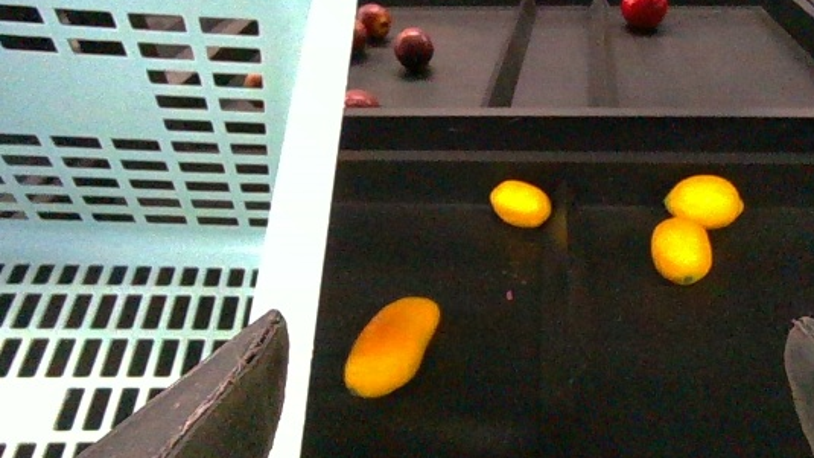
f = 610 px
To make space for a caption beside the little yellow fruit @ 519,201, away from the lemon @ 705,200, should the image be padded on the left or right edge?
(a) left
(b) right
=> a
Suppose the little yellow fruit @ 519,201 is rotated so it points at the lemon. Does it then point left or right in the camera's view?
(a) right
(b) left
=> a
